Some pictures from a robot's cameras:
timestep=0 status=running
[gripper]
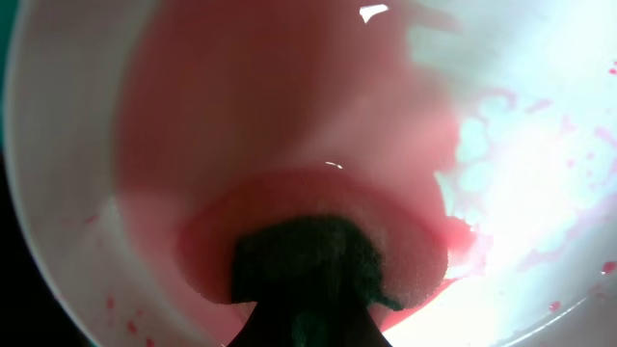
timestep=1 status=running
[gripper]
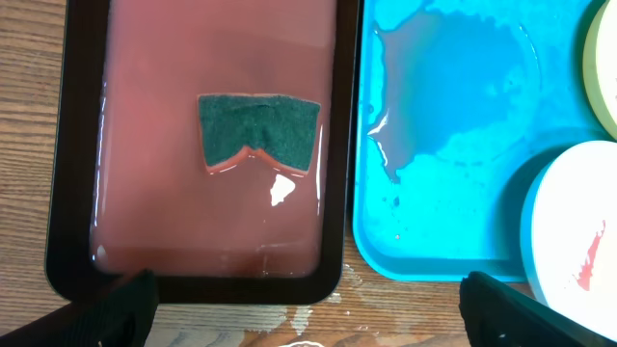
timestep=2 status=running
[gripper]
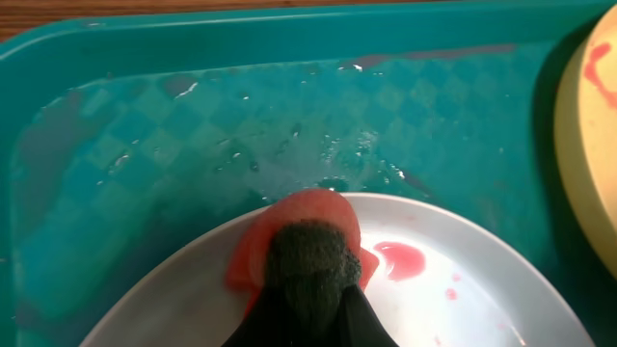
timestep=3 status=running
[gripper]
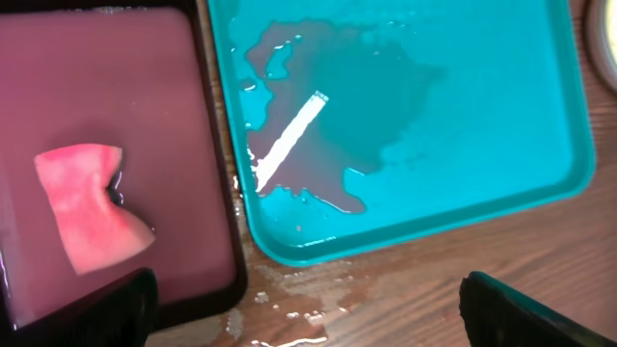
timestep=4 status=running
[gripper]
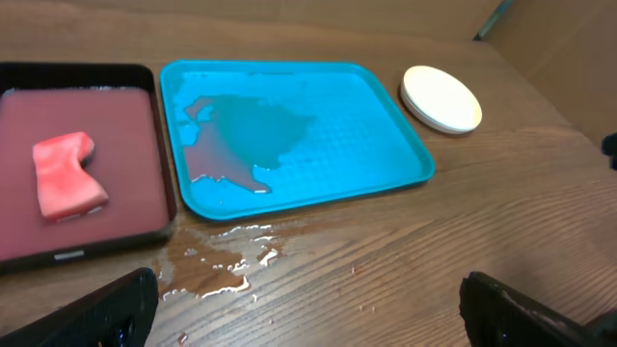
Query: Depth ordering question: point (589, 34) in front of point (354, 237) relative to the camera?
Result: no
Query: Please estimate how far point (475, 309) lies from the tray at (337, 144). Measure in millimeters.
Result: 440
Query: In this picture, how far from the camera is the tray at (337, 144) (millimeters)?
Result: 519
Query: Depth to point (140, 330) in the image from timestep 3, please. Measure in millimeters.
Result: 86
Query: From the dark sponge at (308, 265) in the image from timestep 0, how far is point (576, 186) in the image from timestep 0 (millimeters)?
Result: 79
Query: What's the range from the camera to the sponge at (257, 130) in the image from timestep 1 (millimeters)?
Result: 224
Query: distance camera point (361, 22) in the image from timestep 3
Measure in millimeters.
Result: 319
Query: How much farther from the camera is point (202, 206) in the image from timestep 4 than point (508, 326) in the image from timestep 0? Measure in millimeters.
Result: 269
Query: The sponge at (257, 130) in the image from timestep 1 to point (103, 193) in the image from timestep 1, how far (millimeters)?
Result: 123
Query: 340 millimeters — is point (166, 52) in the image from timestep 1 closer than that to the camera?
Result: yes
